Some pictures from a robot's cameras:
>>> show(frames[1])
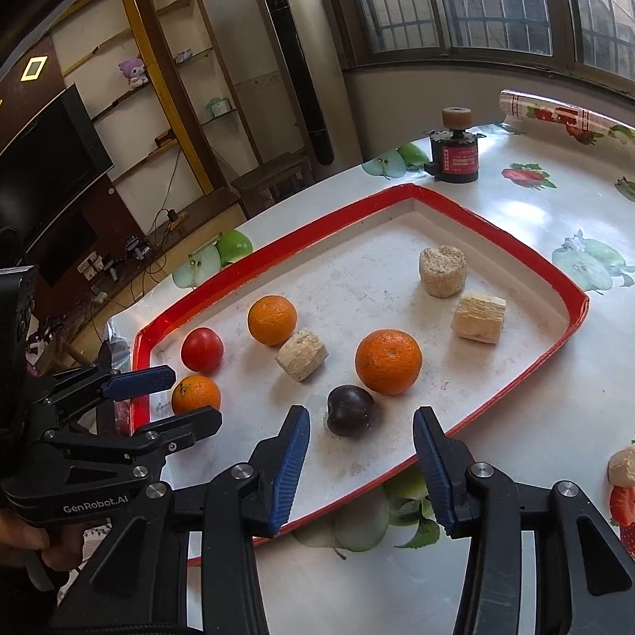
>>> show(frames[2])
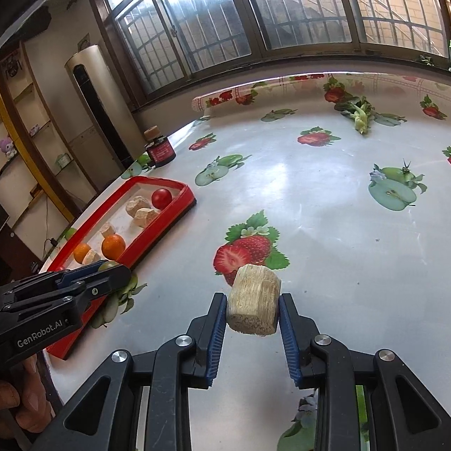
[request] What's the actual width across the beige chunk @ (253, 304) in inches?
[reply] 1.1 inches
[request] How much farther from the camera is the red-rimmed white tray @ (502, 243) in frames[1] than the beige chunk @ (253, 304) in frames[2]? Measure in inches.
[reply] 3.6 inches
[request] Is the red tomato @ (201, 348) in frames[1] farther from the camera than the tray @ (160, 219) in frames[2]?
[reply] no
